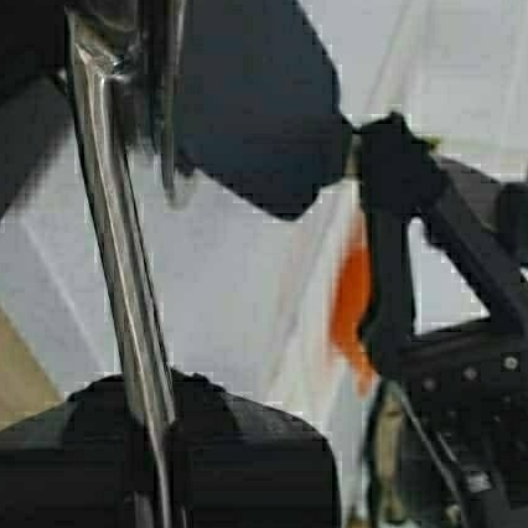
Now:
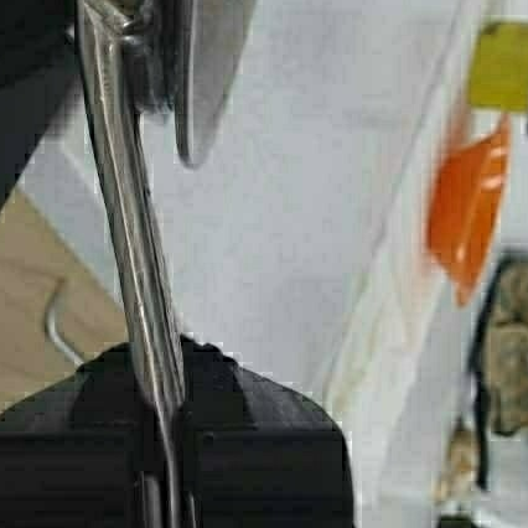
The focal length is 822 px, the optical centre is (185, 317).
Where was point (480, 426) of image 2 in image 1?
[371, 516]
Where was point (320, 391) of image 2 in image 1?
hidden
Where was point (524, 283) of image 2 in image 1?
hidden
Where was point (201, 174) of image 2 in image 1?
hidden
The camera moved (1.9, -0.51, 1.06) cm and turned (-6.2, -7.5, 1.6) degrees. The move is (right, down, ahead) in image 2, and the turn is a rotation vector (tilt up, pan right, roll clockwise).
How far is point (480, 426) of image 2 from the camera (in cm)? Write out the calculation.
In image 1: (371, 516)
Lens distortion: small
Without the rotation = (371, 516) rotated by (6.2, 7.5, -1.6) degrees = (488, 423)
Parallax in x = 488 − 480 = 8 px, too small to triangulate
Depth by eye ≈ 123.7 cm
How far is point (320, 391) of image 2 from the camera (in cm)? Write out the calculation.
In image 1: hidden, so can't triangulate
Depth by eye ≈ 56.8 cm
